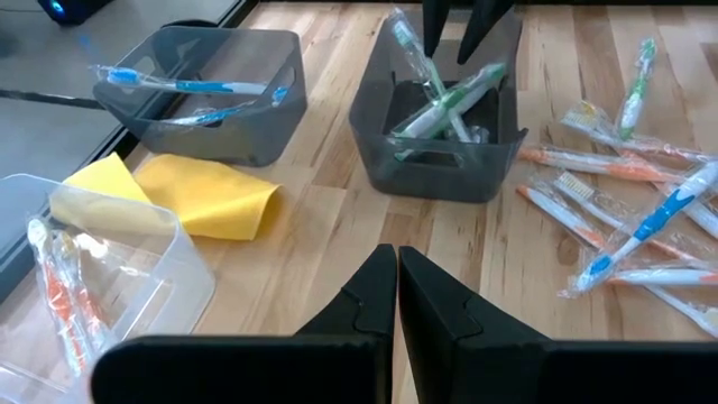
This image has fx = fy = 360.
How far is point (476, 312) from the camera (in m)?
0.066
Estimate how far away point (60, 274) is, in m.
0.299
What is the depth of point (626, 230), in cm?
29.2
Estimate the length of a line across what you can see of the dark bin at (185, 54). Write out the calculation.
Physical size ~ 22.0 cm
Opposite edges: (93, 90), (305, 99)
Size in the image = sqrt((305 - 93)**2 + (99 - 90)**2) = 212 px
